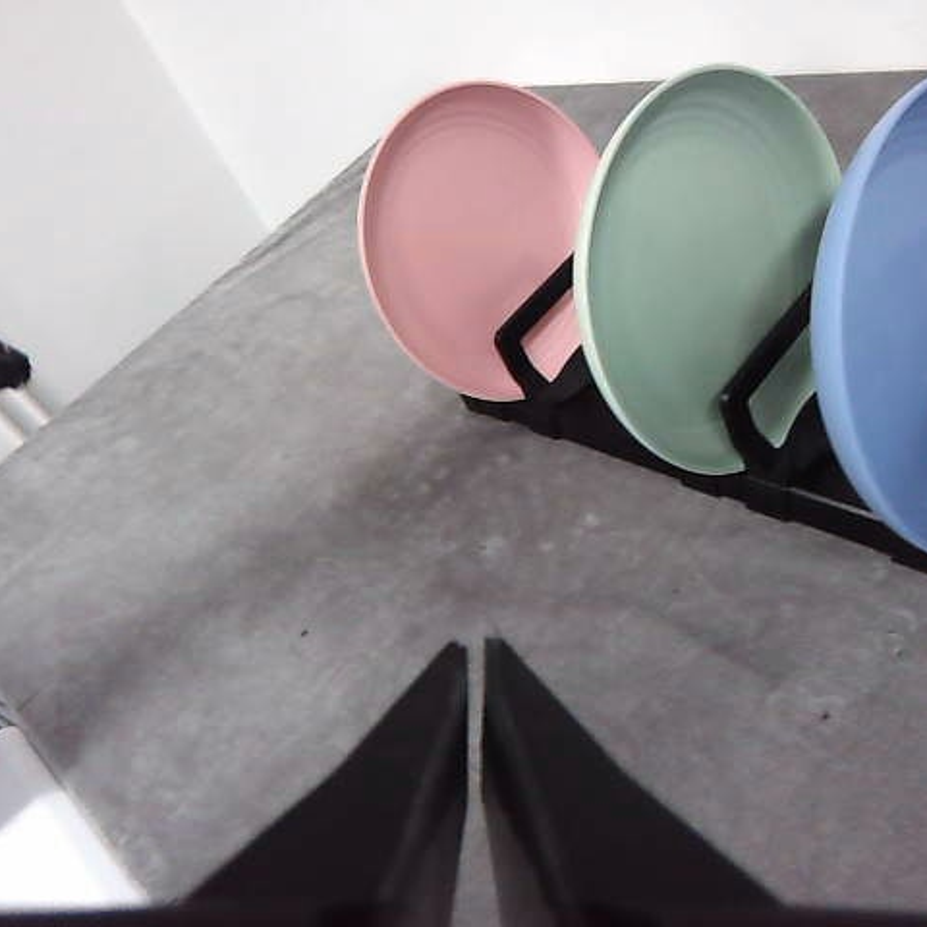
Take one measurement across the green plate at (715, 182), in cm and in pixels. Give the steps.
Actual span ≈ 19.0 cm
Edge pixels: (629, 430), (758, 74)
Apparent span = √((758 − 629)² + (430 − 74)²) = 379 px
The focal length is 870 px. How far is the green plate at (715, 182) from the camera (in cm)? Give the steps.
Depth = focal length × actual span / apparent span = 870 × 19.0 / 379 = 43.6 cm
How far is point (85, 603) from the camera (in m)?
0.641
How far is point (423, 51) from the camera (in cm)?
107.1
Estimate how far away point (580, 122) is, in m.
0.866
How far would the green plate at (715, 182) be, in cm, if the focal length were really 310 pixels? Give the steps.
Depth = focal length × actual span / apparent span = 310 × 19.0 / 379 = 15.5 cm
